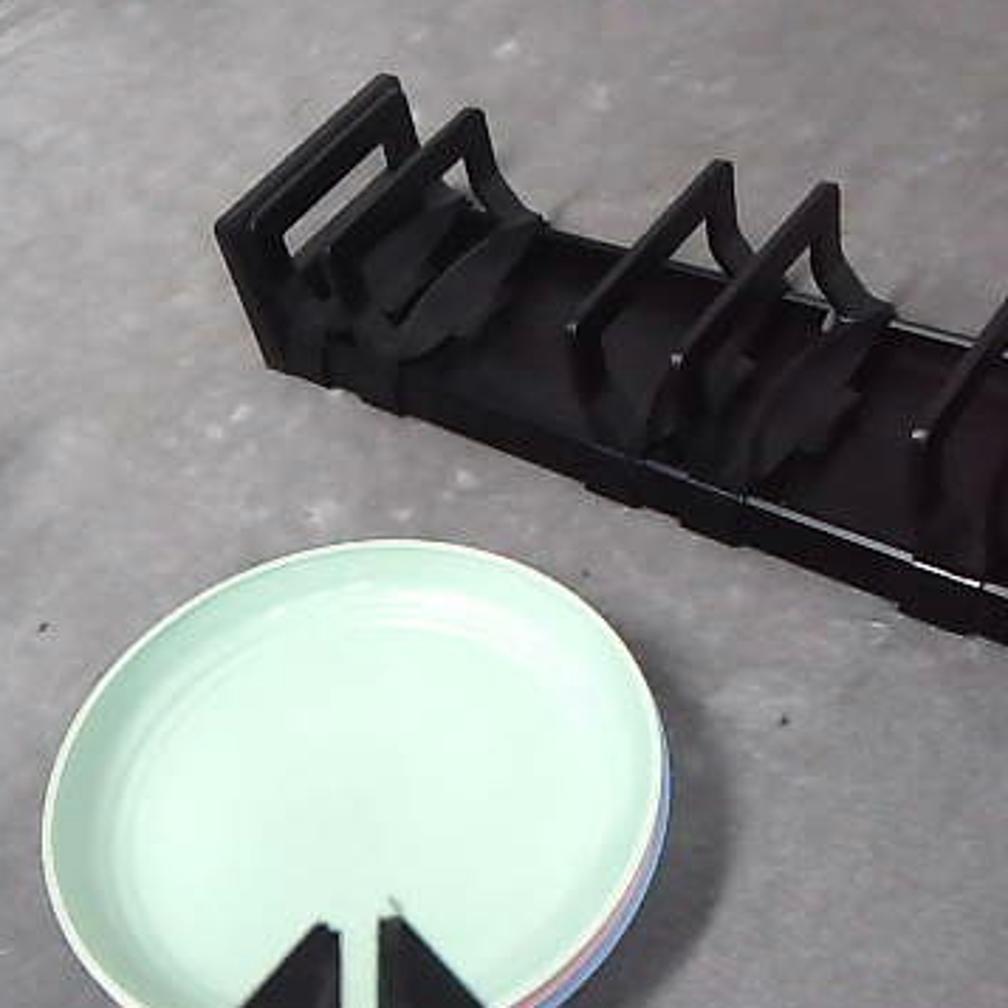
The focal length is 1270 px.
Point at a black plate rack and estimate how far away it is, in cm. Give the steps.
Location: (597, 379)
Edge pixels: (685, 523), (817, 186)
Apparent span = √((817 − 685)² + (523 − 186)²) = 362 px
Real span ≈ 12.7 cm
Depth = focal length × real span / apparent span = 1270 × 12.7 / 362 = 44.6 cm
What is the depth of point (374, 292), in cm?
55.6
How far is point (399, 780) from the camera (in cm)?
44.0
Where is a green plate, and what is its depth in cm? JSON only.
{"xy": [371, 732], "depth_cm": 45.4}
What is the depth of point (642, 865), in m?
0.373
